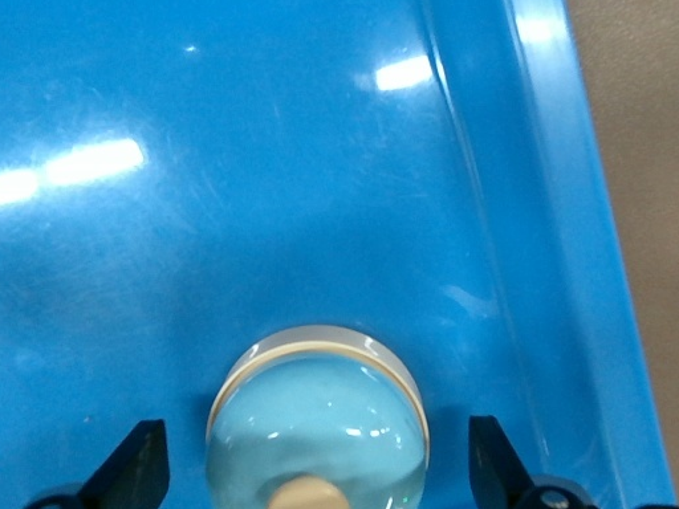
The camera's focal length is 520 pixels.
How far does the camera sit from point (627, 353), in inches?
Around 4.9 in.

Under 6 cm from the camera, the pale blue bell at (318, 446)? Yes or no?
No.

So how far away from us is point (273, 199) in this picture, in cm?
About 14.7 cm.

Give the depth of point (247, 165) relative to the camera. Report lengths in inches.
I'd estimate 5.7 in.

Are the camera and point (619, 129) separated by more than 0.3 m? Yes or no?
No.

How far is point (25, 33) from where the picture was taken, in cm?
Close to 14.2 cm.

